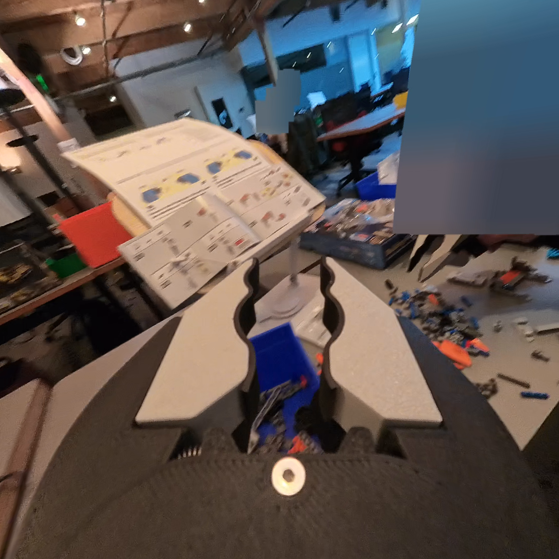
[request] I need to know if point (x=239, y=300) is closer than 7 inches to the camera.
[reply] yes
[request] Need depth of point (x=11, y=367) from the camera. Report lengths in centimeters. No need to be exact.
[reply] 188 centimeters
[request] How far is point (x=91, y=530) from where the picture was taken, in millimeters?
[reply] 43 millimeters
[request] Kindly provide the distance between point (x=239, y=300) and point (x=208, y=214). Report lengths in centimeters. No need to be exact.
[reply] 38 centimeters
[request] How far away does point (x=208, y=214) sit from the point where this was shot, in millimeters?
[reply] 452 millimeters
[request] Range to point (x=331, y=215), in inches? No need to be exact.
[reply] 30 inches
